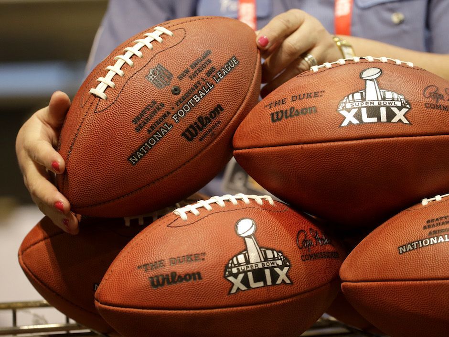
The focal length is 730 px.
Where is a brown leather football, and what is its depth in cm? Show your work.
Pixel: (158, 115)
Edge pixels: (72, 209), (247, 25)
Size in pixels = √((247 − 72)² + (209 − 25)²) = 254 px
Actual size ≈ 27.9 cm
Distance = focal length × actual size ÷ size in pixels = 730 × 27.9 ÷ 254 = 80.2 cm
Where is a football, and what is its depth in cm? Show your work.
Pixel: (223, 272)
Edge pixels: (97, 289), (343, 257)
Size in pixels = √((343 − 97)² + (289 − 257)²) = 248 px
Actual size ≈ 25.6 cm
Distance = focal length × actual size ÷ size in pixels = 730 × 25.6 ÷ 248 = 75.4 cm
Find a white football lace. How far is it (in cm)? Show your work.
Pixel: (358, 59)
Edge pixels: (311, 67), (411, 62)
Size in pixels = √((411 − 311)² + (67 − 62)²) = 100 px
Actual size ≈ 11.3 cm
Distance = focal length × actual size ÷ size in pixels = 730 × 11.3 ÷ 100 = 82.5 cm
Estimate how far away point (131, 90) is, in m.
0.800
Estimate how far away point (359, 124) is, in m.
0.762
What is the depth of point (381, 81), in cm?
78.1
